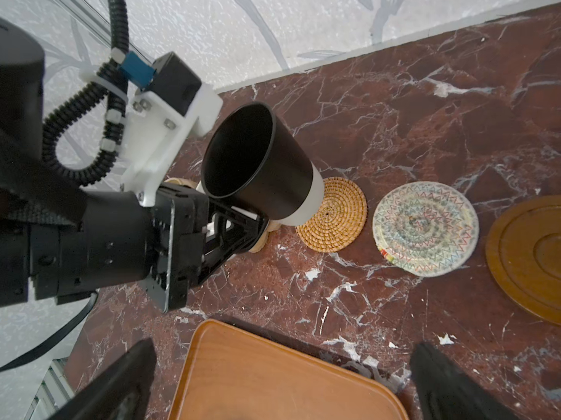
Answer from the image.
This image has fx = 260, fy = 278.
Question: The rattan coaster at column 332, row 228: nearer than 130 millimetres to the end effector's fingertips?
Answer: no

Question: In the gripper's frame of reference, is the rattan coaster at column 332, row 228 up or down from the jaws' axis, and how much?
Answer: down by 98 millimetres

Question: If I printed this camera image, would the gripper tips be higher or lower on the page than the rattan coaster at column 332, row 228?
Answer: lower

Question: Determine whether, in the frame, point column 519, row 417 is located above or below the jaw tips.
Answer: below

